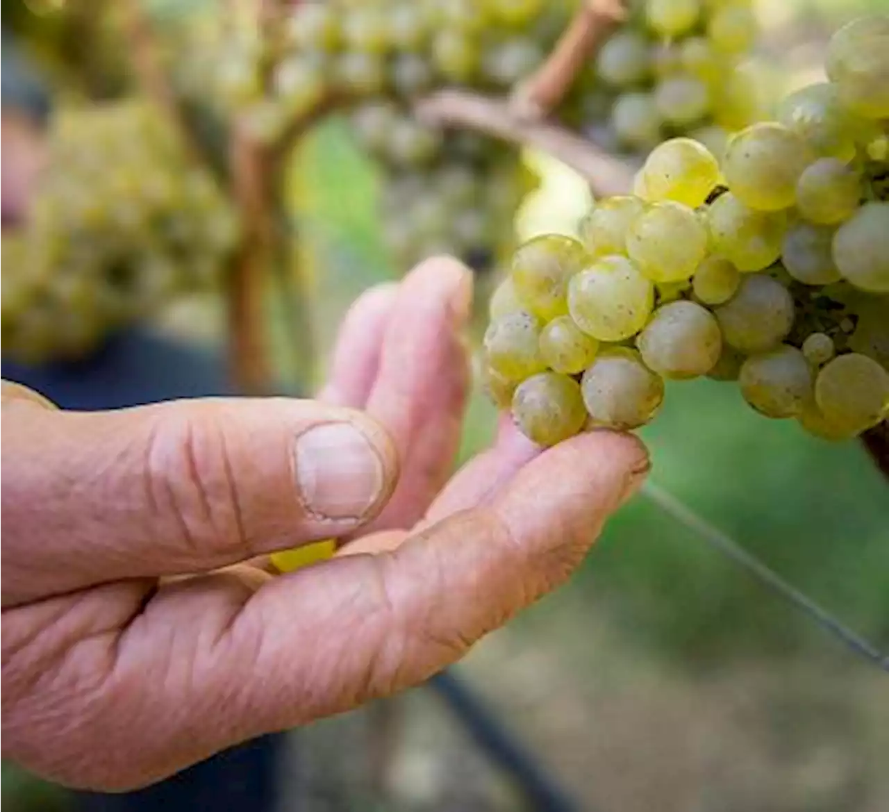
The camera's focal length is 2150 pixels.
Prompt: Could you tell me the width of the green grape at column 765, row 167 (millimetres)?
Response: 13

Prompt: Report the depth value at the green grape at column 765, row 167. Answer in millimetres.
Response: 318

